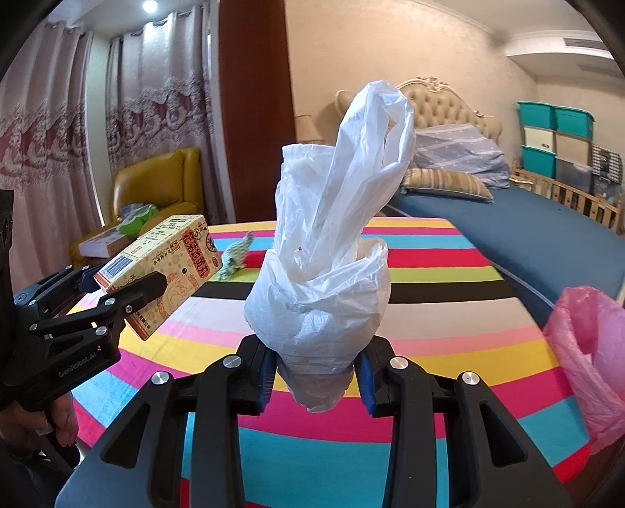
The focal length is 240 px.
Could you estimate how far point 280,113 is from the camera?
752 mm

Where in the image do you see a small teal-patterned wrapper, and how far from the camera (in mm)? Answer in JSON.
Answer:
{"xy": [234, 258], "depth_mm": 373}

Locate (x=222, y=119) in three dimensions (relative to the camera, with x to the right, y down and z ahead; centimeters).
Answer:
(-33.5, -50.2, 72.2)

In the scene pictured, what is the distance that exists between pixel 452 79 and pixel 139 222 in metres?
3.160

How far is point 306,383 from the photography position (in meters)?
0.094

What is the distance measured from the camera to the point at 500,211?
3.161 ft

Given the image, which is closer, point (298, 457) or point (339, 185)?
point (339, 185)

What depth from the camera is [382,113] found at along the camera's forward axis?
0.076 metres

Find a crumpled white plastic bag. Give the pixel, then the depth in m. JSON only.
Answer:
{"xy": [328, 250], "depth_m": 0.086}

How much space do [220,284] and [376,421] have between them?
0.965 ft

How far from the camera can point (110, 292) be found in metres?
0.100

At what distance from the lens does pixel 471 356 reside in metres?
0.190

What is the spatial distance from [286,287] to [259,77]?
2.999ft

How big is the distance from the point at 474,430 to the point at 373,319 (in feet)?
0.172

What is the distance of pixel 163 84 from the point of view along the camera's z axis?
133.5cm

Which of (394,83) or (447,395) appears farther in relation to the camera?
(394,83)

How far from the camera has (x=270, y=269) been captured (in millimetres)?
91

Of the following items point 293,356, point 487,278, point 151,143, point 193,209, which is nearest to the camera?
point 293,356

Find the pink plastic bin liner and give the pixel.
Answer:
[590,352]

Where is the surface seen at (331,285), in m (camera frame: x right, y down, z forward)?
(0.006, 0.009, 0.082)
